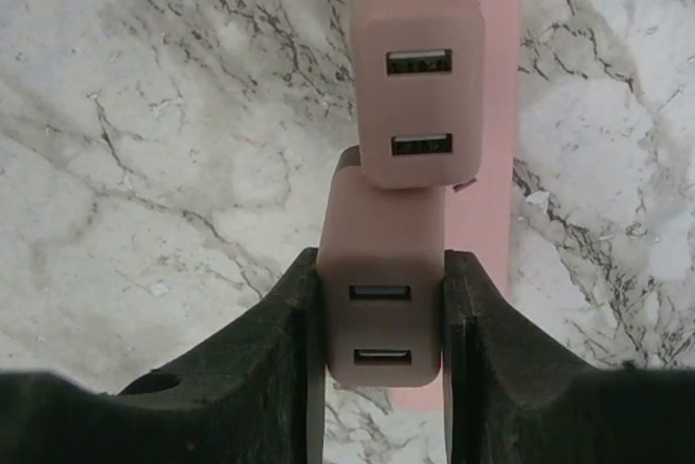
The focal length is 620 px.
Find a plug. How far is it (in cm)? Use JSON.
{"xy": [416, 9], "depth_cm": 11.3}
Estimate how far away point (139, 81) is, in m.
0.192
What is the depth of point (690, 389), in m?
0.034
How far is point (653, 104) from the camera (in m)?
0.207
